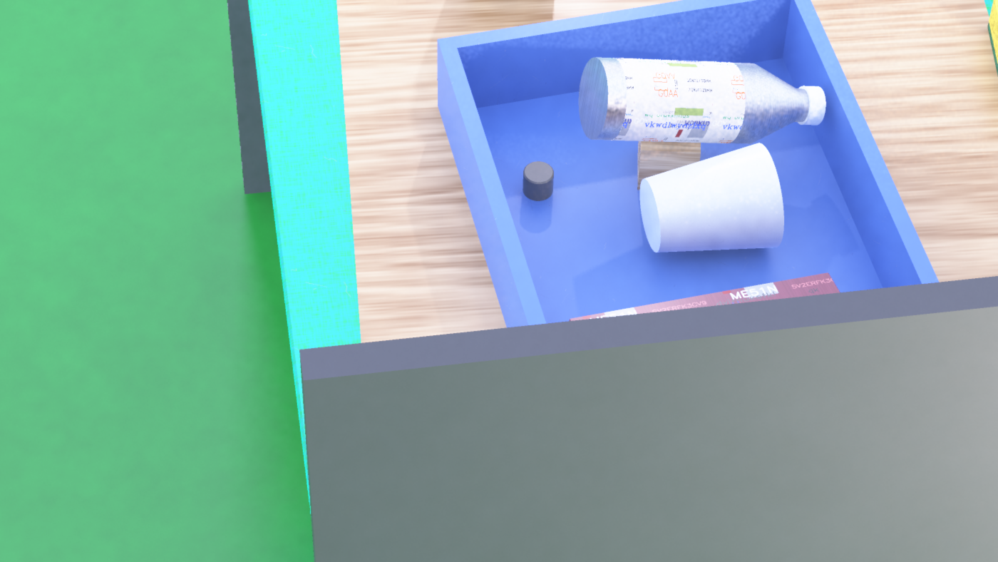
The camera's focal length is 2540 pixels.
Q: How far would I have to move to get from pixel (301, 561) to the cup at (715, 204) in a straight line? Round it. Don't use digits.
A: Ninety-four centimetres.
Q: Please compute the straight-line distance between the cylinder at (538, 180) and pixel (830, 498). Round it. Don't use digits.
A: Fifty-nine centimetres.
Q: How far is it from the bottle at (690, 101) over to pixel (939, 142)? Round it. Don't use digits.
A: Twenty-four centimetres.
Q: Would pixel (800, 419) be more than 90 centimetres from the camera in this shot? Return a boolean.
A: True
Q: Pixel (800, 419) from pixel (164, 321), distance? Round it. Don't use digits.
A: One hundred sixty-one centimetres.
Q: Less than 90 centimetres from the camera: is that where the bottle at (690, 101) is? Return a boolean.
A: False
